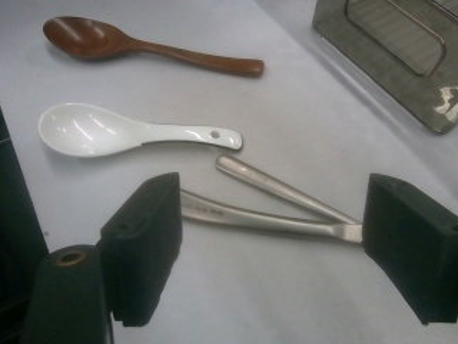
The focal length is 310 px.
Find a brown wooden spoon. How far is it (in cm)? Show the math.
Location: (88, 39)
Edges: (45, 31), (263, 68)
Span in pixels = √((263 - 45)² + (68 - 31)²) = 221 px
Physical span ≈ 17.8 cm
Depth = focal length × physical span / span in pixels = 310 × 17.8 / 221 = 25.0 cm
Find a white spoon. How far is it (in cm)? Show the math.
Location: (83, 131)
Edges: (39, 130), (229, 130)
Span in pixels = 229 - 39 = 190 px
Physical span ≈ 12.4 cm
Depth = focal length × physical span / span in pixels = 310 × 12.4 / 190 = 20.2 cm
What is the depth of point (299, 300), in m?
0.178
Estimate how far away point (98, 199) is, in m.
0.203
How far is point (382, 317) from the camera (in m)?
0.175
